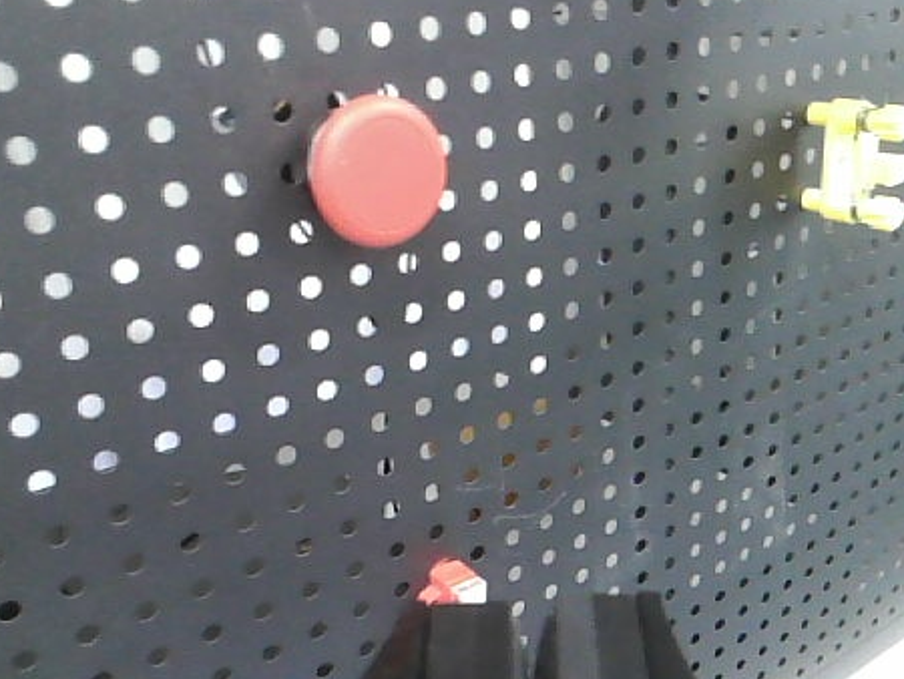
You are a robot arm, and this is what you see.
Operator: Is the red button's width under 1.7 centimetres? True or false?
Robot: false
